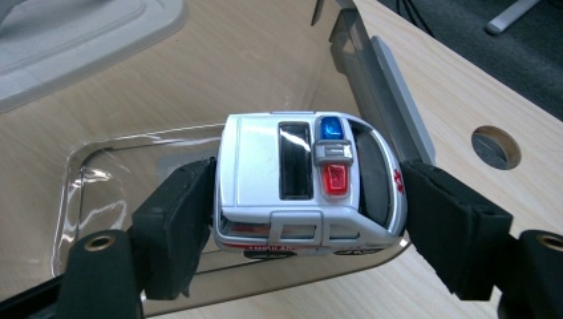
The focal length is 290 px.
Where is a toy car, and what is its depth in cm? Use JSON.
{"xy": [311, 201], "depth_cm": 8.0}
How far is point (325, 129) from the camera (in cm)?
8.8
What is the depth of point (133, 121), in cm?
26.3
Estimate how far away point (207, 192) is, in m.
0.090
